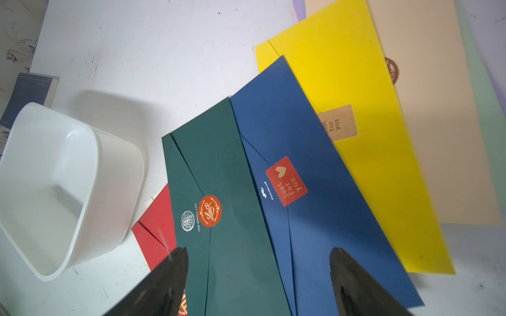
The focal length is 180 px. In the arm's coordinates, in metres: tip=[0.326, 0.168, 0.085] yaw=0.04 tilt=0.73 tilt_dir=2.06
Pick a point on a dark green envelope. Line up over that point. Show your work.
Dark green envelope: pixel (219, 164)
Spot straight below the gripper: (284, 230)
Error right in the image ≈ -0.072 m
Error up in the image ≈ 0.061 m
Image right, in the arm's axes = (cos(yaw), sin(yaw)) = (cos(0.04), sin(0.04)) = (0.999, 0.040)
Image up, in the arm's axes = (-sin(yaw), cos(yaw)) = (-0.040, 0.999)
Move = error right · image right + error up · image up = -0.072 · (0.999, 0.040) + 0.061 · (-0.040, 0.999) = (-0.074, 0.058) m
Target = tip + move = (0.326, 0.168) + (-0.074, 0.058) = (0.252, 0.226) m
Distance to move = √((-0.074)² + 0.058²) = 0.094 m
Lined up before moving (within 0.02 m)? 0.094 ≥ 0.02, so no
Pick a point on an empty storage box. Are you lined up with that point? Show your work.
Empty storage box: pixel (120, 174)
Spot straight below the gripper: (284, 230)
Error right in the image ≈ -0.196 m
Error up in the image ≈ 0.050 m
Image right, in the arm's axes = (cos(yaw), sin(yaw)) = (cos(0.04), sin(0.04)) = (0.999, 0.040)
Image up, in the arm's axes = (-sin(yaw), cos(yaw)) = (-0.040, 0.999)
Move = error right · image right + error up · image up = -0.196 · (0.999, 0.040) + 0.050 · (-0.040, 0.999) = (-0.198, 0.042) m
Target = tip + move = (0.326, 0.168) + (-0.198, 0.042) = (0.128, 0.210) m
Distance to move = √((-0.198)² + 0.042²) = 0.202 m
Lined up (within 0.02 m)? 0.202 ≥ 0.02, so no
